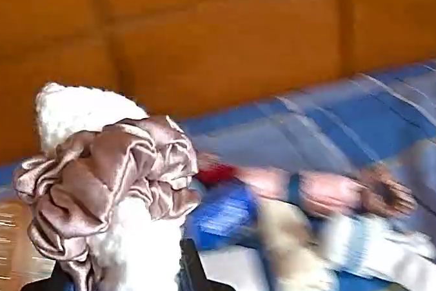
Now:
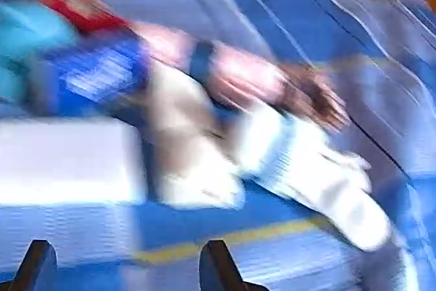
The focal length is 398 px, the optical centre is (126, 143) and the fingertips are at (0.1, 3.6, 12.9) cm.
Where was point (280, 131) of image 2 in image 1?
[355, 231]
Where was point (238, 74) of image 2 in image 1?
[323, 193]
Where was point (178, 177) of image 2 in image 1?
[288, 279]
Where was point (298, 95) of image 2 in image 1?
[370, 196]
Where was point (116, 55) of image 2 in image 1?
[233, 200]
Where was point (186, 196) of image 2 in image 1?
out of view
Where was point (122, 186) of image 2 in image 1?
out of view
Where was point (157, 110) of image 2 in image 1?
[267, 235]
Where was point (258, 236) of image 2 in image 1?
out of view
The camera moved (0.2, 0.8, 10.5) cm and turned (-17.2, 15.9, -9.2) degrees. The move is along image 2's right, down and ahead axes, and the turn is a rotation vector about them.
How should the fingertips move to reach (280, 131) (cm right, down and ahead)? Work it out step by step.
Match in image 1: (355, 231)
Lens distortion: too large to triangulate
Estimated depth ≈ 21.9 cm
Right of the camera ≈ 8.9 cm
Down from the camera ≈ -0.7 cm
From the fingertips = (right, down, depth) − fingertips = (8.9, -0.7, 21.9) − (0.1, 3.6, 12.9) = (8.8, -4.3, 9.0) cm
Would closing now pinch that exact spot? no
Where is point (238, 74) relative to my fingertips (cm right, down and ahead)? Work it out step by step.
Match in image 1: (323, 193)
Lens distortion: too large to triangulate
Estimated depth ≈ 27.3 cm
Right of the camera ≈ 8.0 cm
Down from the camera ≈ -4.9 cm
From the fingertips = (right, down, depth) − fingertips = (8.0, -4.9, 27.3) − (0.1, 3.6, 12.9) = (7.9, -8.5, 14.4) cm
Would closing now pinch that exact spot? no
